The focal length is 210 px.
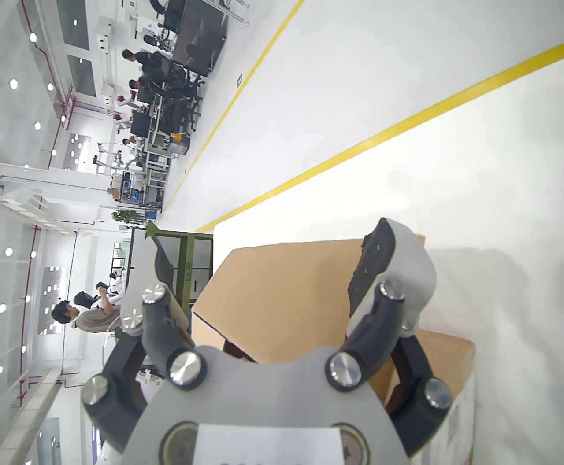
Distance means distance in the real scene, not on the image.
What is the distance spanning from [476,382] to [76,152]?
24.929ft

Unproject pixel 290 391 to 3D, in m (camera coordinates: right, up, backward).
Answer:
(0.005, -0.045, -0.055)

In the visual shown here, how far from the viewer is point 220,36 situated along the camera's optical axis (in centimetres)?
312.9

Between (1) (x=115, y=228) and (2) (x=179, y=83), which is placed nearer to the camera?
(2) (x=179, y=83)

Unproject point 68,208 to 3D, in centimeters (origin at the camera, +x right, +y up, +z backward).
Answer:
(-523.5, 40.7, -520.1)

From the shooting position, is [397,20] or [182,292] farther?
[182,292]

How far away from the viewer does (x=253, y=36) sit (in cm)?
226.2

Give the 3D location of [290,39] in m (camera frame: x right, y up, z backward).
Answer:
(0.141, 1.486, -1.620)

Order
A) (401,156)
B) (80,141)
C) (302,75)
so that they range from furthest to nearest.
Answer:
(80,141), (302,75), (401,156)

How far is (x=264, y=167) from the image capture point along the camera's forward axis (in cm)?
178.7

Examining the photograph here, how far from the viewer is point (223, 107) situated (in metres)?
2.886

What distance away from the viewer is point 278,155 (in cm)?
162.1

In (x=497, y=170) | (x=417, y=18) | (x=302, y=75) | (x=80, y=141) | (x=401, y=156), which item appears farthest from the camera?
(x=80, y=141)

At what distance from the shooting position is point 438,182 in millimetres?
197

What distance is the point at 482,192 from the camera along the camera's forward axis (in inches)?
6.60

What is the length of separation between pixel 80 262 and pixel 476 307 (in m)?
7.136

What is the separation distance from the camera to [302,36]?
1.494 metres

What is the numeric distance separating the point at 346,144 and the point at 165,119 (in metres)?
4.163

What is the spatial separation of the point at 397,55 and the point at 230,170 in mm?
1859

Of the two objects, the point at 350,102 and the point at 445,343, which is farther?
the point at 350,102

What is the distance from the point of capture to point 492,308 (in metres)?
0.157

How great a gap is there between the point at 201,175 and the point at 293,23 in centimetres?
248.0

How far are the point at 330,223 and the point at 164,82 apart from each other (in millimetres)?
4727
